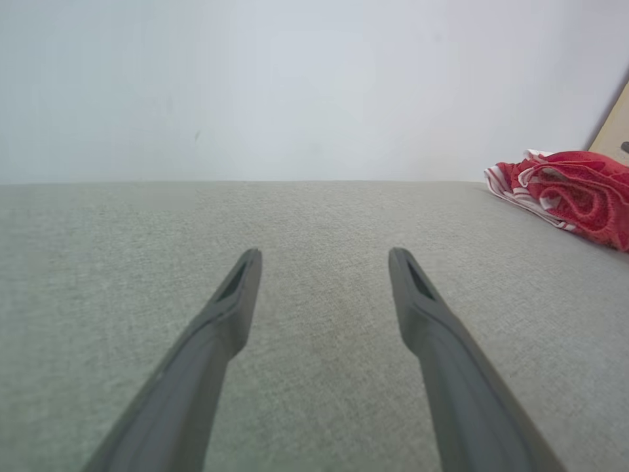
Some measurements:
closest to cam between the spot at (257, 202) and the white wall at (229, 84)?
The spot at (257, 202).
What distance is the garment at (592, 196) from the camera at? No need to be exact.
About 0.33 meters.
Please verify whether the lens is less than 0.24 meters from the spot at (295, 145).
Nope.
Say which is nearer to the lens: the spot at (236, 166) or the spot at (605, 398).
The spot at (605, 398).
